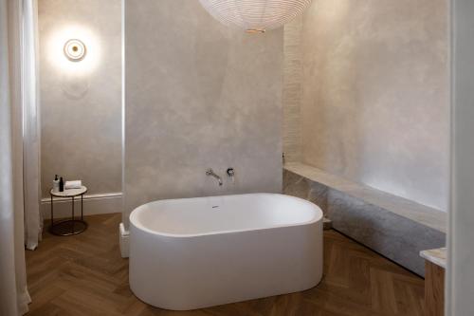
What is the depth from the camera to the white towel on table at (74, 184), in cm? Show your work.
Edge pixels: (64, 185), (82, 184)
True size parallel to the image plane ≈ 19.3 cm
Size in the image = sqrt((82 - 64)^2 + (185 - 184)^2) = 18 px
Focal length ≈ 340 px
Depth = focal length * true size / size in the image = 340 * 19.3 / 18 = 364.6 cm
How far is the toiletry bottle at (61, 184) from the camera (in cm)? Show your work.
Edge pixels: (61, 176), (61, 191)
True size parallel to the image plane ≈ 16.1 cm
Size in the image = 191 - 176 = 15 px
Depth = focal length * true size / size in the image = 340 * 16.1 / 15 = 364.9 cm
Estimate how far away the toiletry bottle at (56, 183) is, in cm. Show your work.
Edge pixels: (56, 174), (55, 191)
True size parallel to the image plane ≈ 18.4 cm
Size in the image = sqrt((56 - 55)^2 + (191 - 174)^2) = 17 px
Depth = focal length * true size / size in the image = 340 * 18.4 / 17 = 368.0 cm
